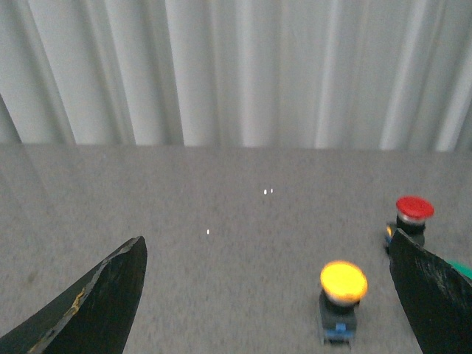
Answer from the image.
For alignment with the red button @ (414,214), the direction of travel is right.
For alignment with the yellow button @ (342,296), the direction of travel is right.
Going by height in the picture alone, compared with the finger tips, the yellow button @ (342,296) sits lower.
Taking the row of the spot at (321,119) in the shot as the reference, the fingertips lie below it.
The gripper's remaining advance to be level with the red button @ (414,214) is 178 millimeters.
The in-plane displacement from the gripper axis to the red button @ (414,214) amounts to 184 millimeters right and 124 millimeters down.
